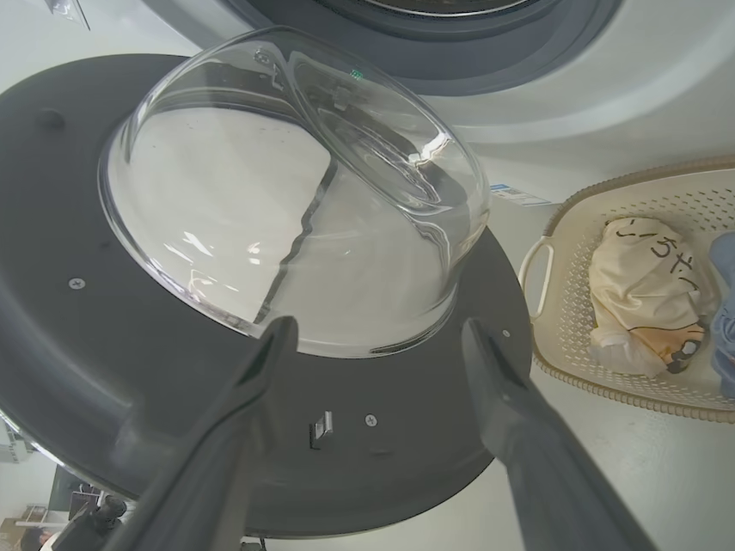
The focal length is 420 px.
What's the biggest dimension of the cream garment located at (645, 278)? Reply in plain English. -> Best guess, 0.183 m.
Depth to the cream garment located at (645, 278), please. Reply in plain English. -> Depth: 0.466 m.
